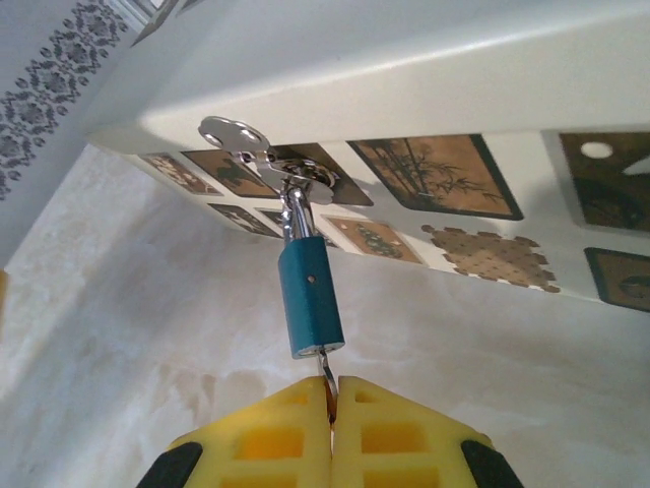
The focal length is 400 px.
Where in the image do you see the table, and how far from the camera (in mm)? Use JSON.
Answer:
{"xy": [132, 306], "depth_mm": 243}

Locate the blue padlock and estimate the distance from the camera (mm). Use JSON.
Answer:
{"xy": [311, 299], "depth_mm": 85}

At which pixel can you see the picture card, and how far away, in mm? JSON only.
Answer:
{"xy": [447, 174], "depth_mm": 72}

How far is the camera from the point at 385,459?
0.195 ft

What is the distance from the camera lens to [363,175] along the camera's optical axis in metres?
0.086

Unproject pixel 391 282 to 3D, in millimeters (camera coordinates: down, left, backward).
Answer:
(11, -23, -136)

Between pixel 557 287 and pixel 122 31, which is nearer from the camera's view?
pixel 557 287

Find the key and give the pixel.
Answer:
(326, 366)

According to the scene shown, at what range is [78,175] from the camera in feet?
1.655

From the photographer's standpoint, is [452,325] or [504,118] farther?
[452,325]

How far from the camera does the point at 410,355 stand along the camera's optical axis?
0.391 ft

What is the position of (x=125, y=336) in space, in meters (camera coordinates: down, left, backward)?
(0.051, 0.116, -0.230)

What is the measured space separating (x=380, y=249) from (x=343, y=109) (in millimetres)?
75

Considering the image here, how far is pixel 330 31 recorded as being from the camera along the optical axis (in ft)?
0.211

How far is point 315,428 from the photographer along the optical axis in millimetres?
67

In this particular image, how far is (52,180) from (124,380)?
20.76 inches

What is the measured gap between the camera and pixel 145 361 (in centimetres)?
20.4

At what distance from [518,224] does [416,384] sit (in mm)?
58

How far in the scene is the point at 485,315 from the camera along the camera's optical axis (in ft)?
0.366

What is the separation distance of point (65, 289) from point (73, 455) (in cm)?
17.0

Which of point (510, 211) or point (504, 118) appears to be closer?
point (504, 118)
